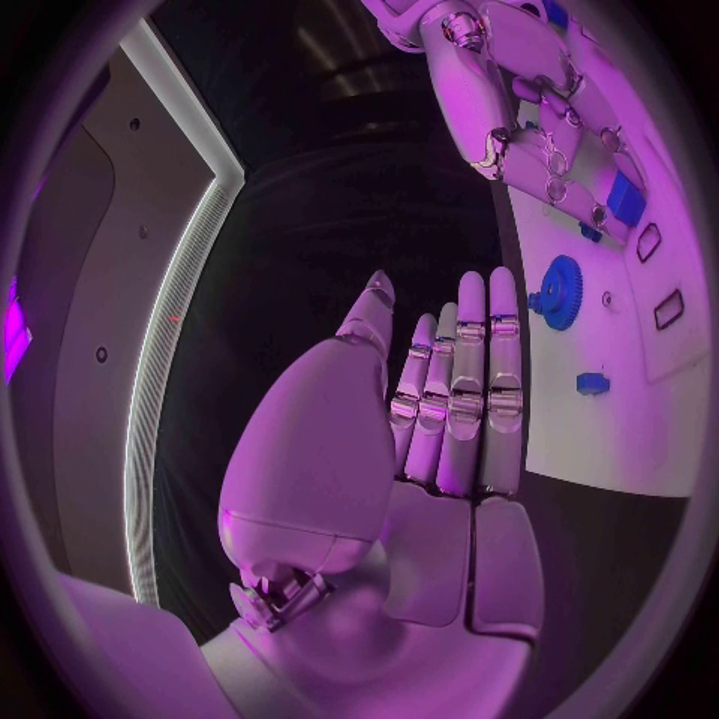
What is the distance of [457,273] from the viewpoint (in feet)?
1.865

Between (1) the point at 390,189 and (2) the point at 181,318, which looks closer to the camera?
(1) the point at 390,189

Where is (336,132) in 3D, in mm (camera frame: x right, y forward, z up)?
(-155, 873, 1030)

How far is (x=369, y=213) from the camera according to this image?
2.331ft

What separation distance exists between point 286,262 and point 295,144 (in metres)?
0.775

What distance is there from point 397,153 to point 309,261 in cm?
57.4

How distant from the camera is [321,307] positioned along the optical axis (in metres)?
0.684

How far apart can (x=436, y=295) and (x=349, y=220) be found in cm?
42.3

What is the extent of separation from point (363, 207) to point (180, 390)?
3.958 feet

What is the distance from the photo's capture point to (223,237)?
104.7 cm

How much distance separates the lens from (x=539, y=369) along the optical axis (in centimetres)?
19.1

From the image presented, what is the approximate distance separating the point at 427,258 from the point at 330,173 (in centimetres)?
65.1

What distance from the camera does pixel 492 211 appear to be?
1.912 feet

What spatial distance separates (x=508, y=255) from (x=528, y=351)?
5.97 inches

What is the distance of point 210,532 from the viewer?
0.629m

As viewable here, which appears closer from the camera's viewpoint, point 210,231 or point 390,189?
point 390,189

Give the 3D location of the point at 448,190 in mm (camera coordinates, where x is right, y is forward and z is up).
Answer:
(316, 625, 506)

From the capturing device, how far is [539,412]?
0.182 meters

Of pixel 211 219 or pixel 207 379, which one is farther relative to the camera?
pixel 211 219

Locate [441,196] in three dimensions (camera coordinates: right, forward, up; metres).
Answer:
(0.285, 0.630, 0.482)

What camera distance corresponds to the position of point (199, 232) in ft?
3.293
